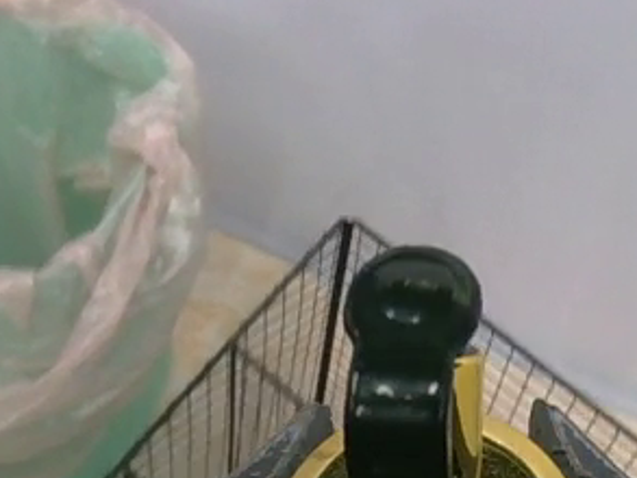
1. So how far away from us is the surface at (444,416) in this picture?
About 9.1 centimetres
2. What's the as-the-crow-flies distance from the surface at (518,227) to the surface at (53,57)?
About 33.3 centimetres
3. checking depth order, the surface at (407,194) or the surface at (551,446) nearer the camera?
The surface at (551,446)
